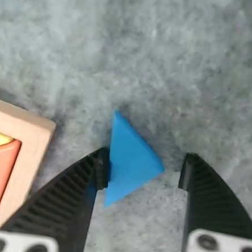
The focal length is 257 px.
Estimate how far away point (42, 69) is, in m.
0.102
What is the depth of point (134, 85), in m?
0.104
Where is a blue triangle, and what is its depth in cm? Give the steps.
Pixel: (130, 161)
Edge pixels: (109, 158), (162, 163)
Span in pixels = sqrt((162 - 109)**2 + (163 - 158)**2) = 53 px
Actual span ~ 2.3 cm
Depth = focal length * actual span / span in pixels = 257 * 2.3 / 53 = 11.2 cm
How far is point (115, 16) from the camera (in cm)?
9.3
